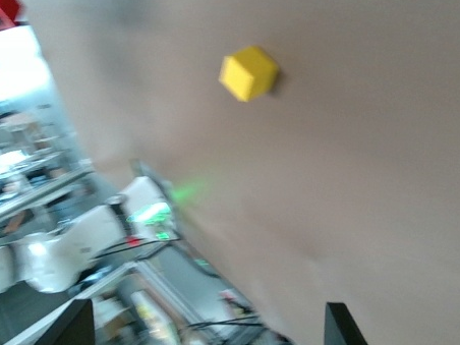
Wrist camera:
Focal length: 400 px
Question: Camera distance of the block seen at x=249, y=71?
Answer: Looks like 20.7 in.

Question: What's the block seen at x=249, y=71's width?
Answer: Just about 2.8 in.

